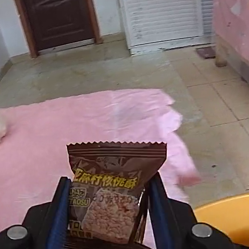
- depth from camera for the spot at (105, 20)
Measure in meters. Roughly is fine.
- Around 2.9 m
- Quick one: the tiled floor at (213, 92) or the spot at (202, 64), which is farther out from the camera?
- The spot at (202, 64)
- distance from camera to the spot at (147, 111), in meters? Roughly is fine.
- Around 0.3 m
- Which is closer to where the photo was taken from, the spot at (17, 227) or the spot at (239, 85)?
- The spot at (17, 227)
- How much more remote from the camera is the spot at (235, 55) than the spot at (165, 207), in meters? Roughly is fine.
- Around 1.6 m
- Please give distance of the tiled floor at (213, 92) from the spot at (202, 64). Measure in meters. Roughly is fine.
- Around 0.5 m
